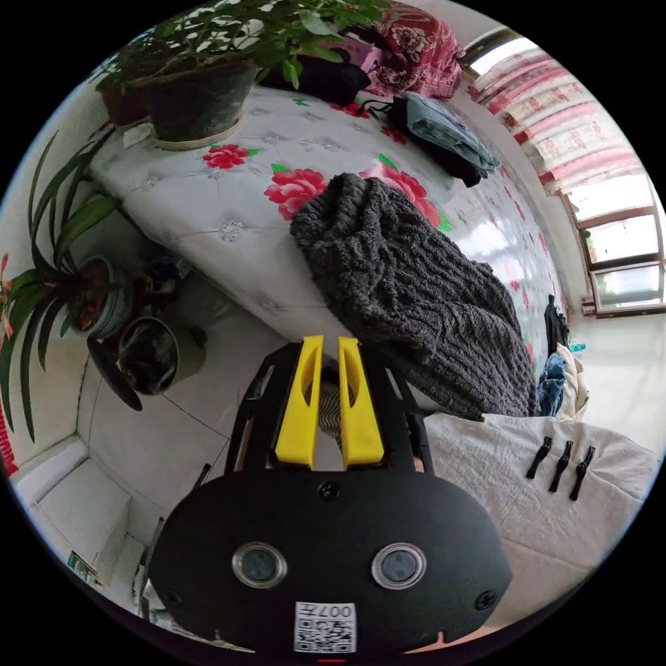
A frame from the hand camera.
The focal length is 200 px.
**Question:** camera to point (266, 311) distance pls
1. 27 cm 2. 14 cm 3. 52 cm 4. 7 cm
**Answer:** 1

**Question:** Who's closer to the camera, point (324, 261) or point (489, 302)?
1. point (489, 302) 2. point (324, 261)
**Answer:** 2

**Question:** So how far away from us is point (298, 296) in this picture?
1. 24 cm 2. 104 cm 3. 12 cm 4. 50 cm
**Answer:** 1

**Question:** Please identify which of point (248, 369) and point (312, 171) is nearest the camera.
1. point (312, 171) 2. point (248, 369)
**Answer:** 1

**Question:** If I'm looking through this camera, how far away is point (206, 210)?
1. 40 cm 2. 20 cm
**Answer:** 2

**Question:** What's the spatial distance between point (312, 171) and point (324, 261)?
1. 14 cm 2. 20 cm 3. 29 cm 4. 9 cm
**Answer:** 2

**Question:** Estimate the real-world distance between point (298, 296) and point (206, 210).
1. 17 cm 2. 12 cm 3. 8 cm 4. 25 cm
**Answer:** 1

